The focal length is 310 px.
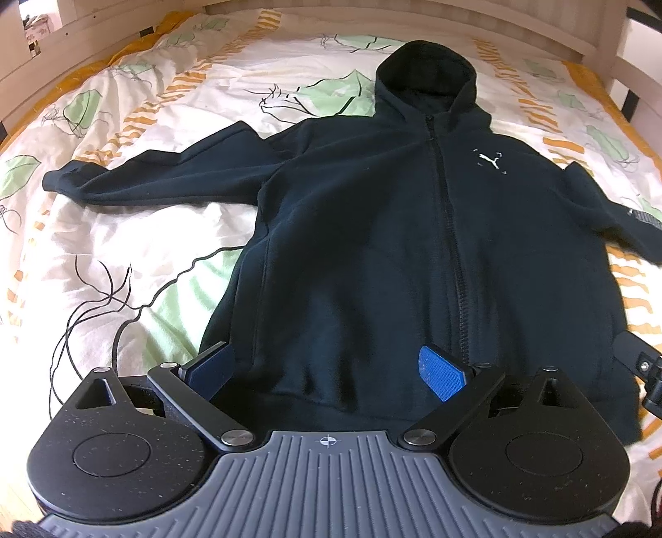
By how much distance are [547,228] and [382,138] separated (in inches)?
9.76

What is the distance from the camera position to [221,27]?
2.728ft

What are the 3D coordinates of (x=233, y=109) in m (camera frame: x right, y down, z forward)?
(-0.171, -0.307, 0.484)

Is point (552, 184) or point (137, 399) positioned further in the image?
point (552, 184)

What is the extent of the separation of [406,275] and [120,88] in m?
0.789

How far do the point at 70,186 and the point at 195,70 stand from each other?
0.549m

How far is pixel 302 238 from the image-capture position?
10.12 inches

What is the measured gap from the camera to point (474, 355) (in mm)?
215

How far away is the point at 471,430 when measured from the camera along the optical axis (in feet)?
0.197

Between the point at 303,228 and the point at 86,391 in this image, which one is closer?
the point at 86,391

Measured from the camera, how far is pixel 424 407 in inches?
7.52

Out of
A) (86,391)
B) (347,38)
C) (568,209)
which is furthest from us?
(347,38)

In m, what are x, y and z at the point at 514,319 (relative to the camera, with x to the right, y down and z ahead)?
(0.159, 0.036, 0.226)

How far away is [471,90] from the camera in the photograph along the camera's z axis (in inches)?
16.72

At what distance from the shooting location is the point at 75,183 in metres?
0.307

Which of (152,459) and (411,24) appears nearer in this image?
(152,459)

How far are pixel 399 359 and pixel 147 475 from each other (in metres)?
0.191

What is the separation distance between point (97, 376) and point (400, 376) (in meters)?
0.184

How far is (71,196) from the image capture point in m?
0.302

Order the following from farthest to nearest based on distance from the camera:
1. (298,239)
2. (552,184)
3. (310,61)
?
(310,61)
(552,184)
(298,239)

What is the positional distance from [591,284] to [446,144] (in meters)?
0.268

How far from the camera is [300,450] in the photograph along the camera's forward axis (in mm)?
58

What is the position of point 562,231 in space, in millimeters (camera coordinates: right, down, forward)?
(283, -56, 288)
